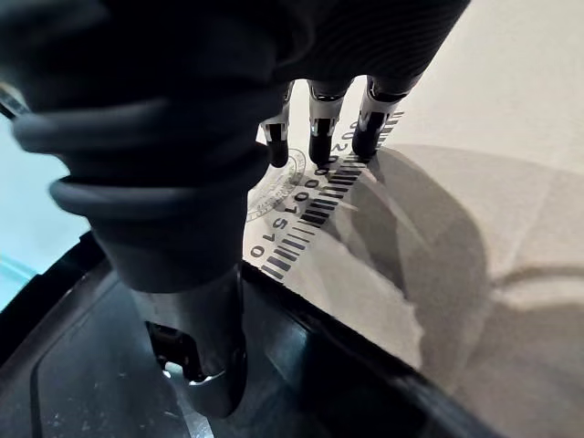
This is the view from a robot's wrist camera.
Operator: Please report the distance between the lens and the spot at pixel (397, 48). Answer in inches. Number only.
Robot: 2.6
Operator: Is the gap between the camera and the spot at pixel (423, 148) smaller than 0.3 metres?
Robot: yes
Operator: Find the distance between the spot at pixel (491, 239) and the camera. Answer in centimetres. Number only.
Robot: 9.4
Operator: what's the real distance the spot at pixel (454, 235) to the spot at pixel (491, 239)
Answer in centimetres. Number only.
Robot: 1.1
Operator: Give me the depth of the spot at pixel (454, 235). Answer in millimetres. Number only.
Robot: 100
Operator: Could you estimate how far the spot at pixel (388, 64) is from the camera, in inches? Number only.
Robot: 2.8
